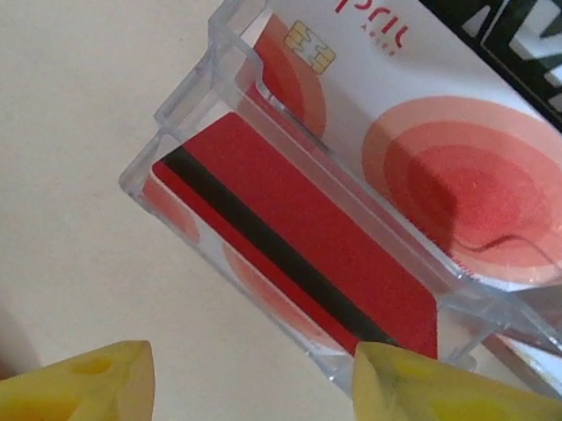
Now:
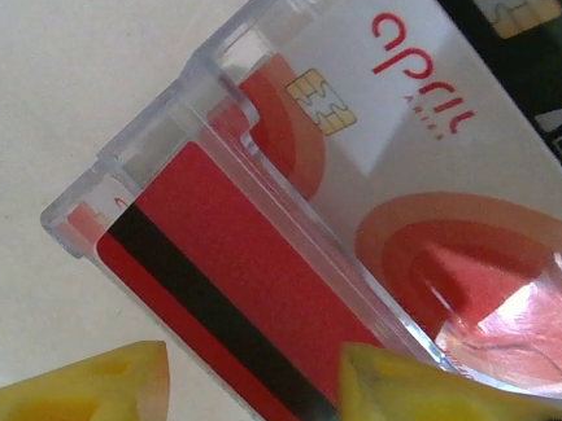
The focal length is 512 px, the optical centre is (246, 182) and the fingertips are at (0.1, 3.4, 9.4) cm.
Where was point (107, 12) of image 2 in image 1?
[163, 23]
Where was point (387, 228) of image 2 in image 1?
[382, 145]
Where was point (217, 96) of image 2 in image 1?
[231, 52]
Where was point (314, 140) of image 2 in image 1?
[313, 81]
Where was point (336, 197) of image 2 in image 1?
[340, 127]
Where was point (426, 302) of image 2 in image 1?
[427, 211]
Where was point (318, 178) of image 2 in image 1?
[323, 113]
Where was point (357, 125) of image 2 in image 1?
[337, 59]
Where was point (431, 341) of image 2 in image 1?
[442, 252]
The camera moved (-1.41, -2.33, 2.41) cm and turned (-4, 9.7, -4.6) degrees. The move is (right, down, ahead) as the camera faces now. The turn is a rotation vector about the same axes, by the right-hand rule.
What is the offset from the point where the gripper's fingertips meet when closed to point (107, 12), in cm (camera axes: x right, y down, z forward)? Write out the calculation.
Match in image 1: (163, 23)
Lens distortion: small
Corrected for the turn = (163, 23) rotated by (4, -9.7, 4.6) degrees = (83, -35)
Parallax in y = -35 - 12 = -47 px
Pixels from centre = -35 - 182 = -217 px
Depth = (focal length * move down - pixels from centre * move ahead) / parallax = (512 * (-2.33) - (-217) * 2.41) / (-47) = (-1192.96 - (-522.97)) / (-47) = -669.99 / (-47) = 14.3 cm
Right of the camera = (x - centre x) * depth / focal length = (107 - 246) * 14.3 / 512 = -3.9 cm
Down from the camera = (y - centre y) * depth / focal length = (12 - 182) * 14.3 / 512 = -4.7 cm
From the fingertips = (right, down, depth) - fingertips = (-3.9, -4.7, 14.3) - (0.1, 3.4, 9.4) = (-4.0, -8.1, 4.9) cm
Would closing now pinch that exact spot? no
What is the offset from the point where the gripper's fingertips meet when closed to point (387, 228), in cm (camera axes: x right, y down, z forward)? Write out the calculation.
Match in image 1: (382, 145)
Lens distortion: small
Corrected for the turn = (382, 145) rotated by (4, -9.7, 4.6) degrees = (297, 118)
Parallax in y = 118 - 228 = -110 px
Pixels from centre = 118 - 182 = -64 px
Depth = (focal length * move down - pixels from centre * move ahead) / parallax = (512 * (-2.33) - (-64) * 2.41) / (-110) = (-1192.96 - (-154.24)) / (-110) = -1038.72 / (-110) = 9.4 cm
Right of the camera = (x - centre x) * depth / focal length = (387 - 246) * 9.4 / 512 = 2.6 cm
Down from the camera = (y - centre y) * depth / focal length = (228 - 182) * 9.4 / 512 = 0.8 cm
From the fingertips = (right, down, depth) - fingertips = (2.6, 0.8, 9.4) - (0.1, 3.4, 9.4) = (2.5, -2.6, 0.0) cm
Would closing now pinch that exact spot? no
